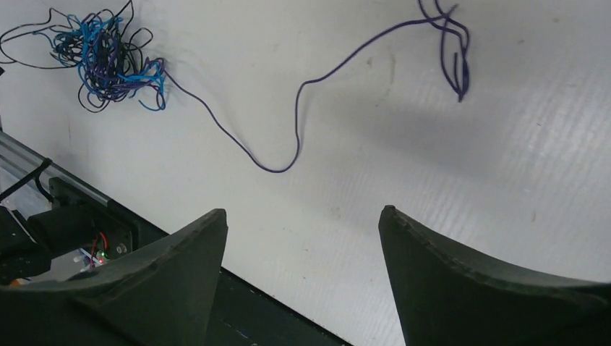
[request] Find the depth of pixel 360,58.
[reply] Looks like 8.5 in.
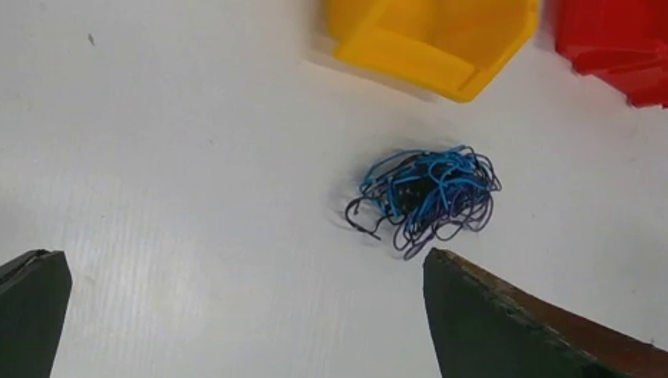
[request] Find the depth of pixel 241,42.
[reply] Looks like 14.8 in.
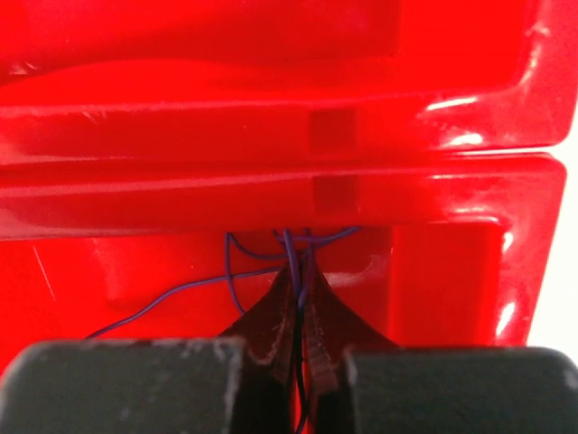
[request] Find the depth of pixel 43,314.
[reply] Looks like 6.5 in.
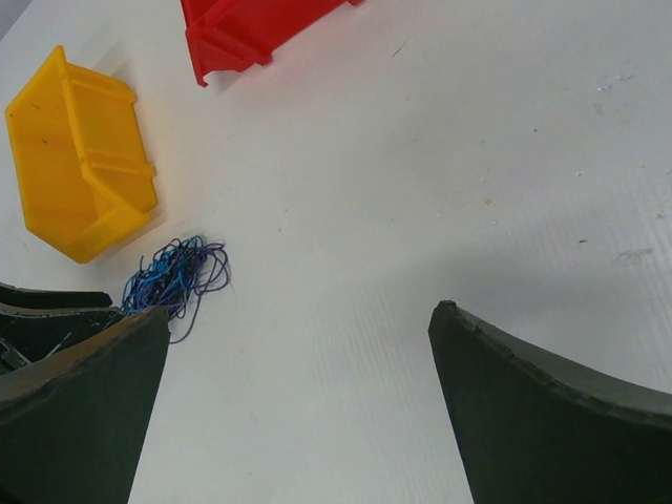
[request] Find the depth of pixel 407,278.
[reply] Looks like 12.6 in.
